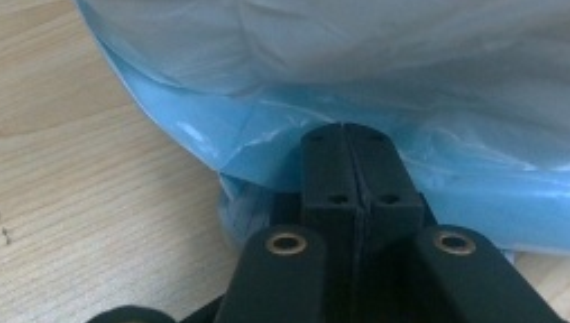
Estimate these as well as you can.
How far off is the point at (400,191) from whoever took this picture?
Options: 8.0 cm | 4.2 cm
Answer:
8.0 cm
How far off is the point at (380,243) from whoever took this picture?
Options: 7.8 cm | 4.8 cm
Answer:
7.8 cm
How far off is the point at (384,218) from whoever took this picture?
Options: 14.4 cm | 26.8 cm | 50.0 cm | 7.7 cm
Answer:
7.7 cm
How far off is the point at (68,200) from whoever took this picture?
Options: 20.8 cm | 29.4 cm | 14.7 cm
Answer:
14.7 cm
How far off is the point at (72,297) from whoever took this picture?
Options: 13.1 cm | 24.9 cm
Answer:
13.1 cm
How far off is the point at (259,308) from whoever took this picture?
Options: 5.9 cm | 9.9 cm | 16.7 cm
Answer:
5.9 cm
